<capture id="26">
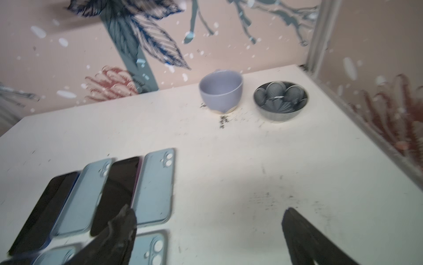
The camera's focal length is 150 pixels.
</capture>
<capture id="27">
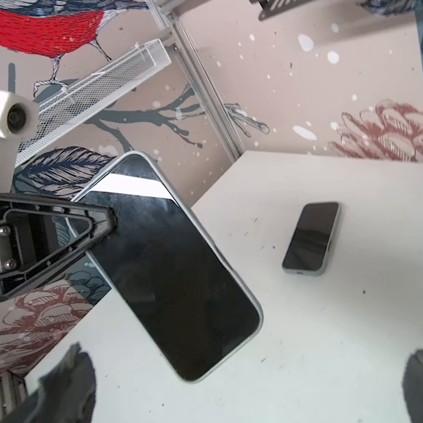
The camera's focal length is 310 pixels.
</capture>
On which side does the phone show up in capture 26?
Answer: left
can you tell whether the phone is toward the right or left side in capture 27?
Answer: right
